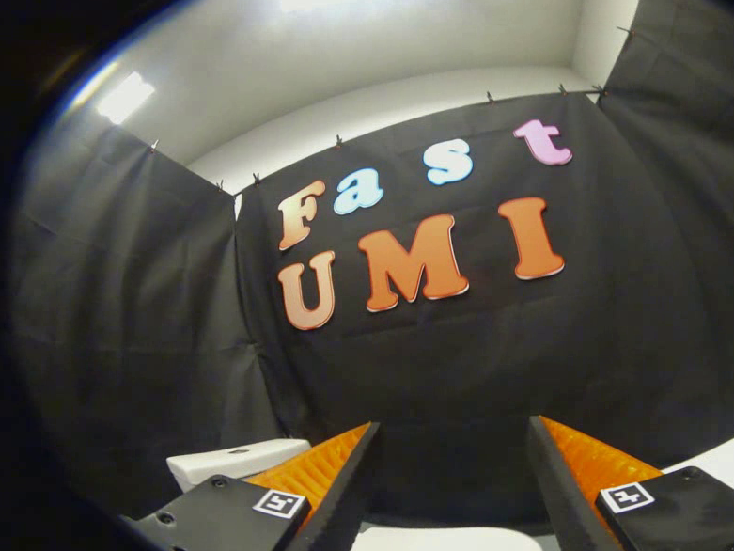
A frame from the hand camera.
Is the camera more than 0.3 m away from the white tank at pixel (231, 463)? yes
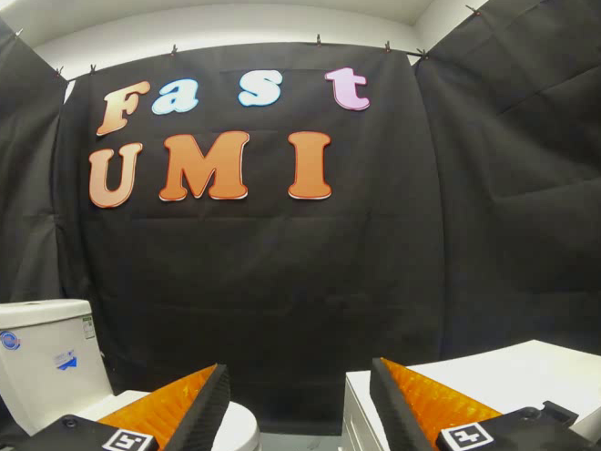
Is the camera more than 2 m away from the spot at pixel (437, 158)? no
